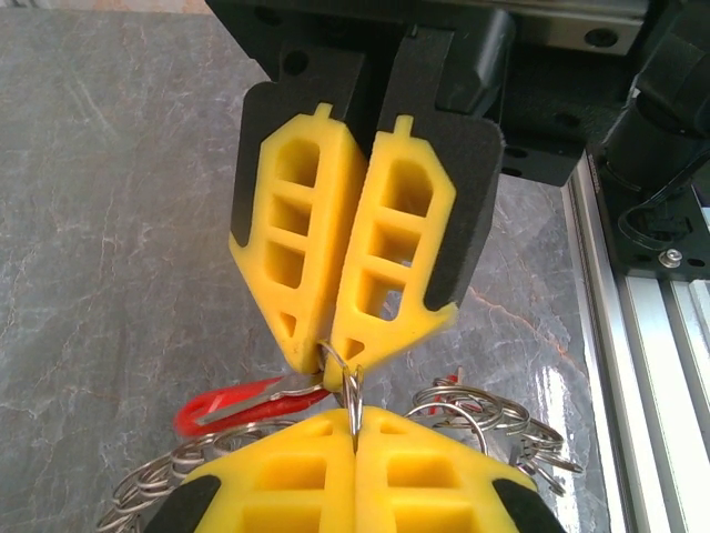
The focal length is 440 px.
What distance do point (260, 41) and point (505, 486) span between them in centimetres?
11.3

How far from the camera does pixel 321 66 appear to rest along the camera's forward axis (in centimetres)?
9.6

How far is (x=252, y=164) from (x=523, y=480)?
3.25 inches

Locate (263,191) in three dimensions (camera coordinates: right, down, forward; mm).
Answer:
(-20, -18, 102)

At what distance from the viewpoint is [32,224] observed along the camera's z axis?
36.3cm

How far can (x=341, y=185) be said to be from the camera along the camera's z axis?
99 mm

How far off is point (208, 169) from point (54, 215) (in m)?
0.133

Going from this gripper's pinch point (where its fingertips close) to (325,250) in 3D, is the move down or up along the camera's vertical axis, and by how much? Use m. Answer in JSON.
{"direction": "up", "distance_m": 0.039}

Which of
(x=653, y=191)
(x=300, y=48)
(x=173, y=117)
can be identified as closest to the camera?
(x=300, y=48)

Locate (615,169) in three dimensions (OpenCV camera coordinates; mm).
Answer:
(209, -77, 340)

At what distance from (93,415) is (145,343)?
53 mm

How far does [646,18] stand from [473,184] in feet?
0.149

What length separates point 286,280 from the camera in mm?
109

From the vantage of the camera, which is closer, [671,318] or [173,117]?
[671,318]

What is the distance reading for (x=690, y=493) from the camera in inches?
9.17

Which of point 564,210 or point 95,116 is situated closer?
point 564,210

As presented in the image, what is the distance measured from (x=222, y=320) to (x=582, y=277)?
0.845 feet

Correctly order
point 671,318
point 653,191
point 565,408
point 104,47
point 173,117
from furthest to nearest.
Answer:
point 104,47 → point 173,117 → point 653,191 → point 671,318 → point 565,408

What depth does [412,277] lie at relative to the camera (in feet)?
0.306

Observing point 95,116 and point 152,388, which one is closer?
point 152,388

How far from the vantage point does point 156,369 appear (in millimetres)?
286

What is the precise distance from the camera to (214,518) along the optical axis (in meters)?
0.055

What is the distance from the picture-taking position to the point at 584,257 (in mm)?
321

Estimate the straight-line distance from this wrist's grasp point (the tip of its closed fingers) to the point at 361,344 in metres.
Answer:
0.019

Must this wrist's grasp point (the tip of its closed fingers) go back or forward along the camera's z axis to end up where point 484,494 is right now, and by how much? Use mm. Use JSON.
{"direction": "back", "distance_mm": 34}

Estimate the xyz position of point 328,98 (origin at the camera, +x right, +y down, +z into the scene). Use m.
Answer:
(-0.004, -0.037, 0.095)

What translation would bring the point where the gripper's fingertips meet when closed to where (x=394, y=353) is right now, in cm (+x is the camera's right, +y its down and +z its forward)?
(0.9, -1.5, 0.7)
